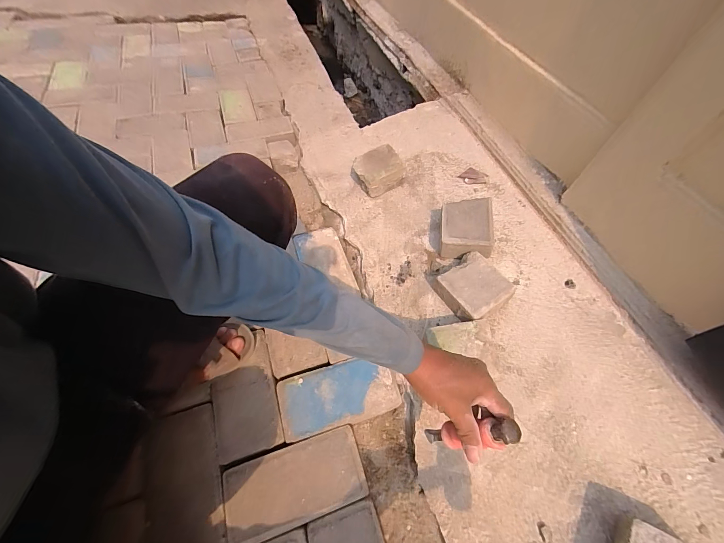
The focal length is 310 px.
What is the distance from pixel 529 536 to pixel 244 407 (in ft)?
1.554

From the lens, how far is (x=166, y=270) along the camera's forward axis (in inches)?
9.29

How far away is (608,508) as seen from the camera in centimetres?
44.7

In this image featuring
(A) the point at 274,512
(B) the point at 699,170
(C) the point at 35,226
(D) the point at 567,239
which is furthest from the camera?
(D) the point at 567,239

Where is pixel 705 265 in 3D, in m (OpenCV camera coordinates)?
(0.588, -0.011, 0.523)

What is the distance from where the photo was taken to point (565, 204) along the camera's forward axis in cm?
70.3

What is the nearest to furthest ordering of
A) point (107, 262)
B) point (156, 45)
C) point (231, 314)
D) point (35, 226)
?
1. point (35, 226)
2. point (107, 262)
3. point (231, 314)
4. point (156, 45)

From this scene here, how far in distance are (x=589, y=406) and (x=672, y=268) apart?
12.06 inches

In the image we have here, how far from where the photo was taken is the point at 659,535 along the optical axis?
0.382 meters

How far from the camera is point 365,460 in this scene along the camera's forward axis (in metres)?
0.524

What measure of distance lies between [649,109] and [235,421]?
0.908 m

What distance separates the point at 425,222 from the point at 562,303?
328 millimetres

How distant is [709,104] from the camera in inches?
18.77

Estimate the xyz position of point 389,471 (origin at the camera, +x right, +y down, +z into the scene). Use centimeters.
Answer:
(4.7, 33.8, 51.5)

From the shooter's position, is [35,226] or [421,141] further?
[421,141]

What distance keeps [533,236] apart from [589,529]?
51.2cm

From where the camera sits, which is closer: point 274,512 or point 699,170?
point 274,512

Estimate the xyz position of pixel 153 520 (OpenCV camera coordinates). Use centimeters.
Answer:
(-30.0, 35.8, 44.0)

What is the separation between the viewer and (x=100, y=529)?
406mm

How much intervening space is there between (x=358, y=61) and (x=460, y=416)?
5.753 ft

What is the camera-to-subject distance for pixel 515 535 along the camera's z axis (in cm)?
43.9

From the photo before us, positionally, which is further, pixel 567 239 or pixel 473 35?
pixel 473 35

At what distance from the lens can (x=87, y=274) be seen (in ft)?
0.746
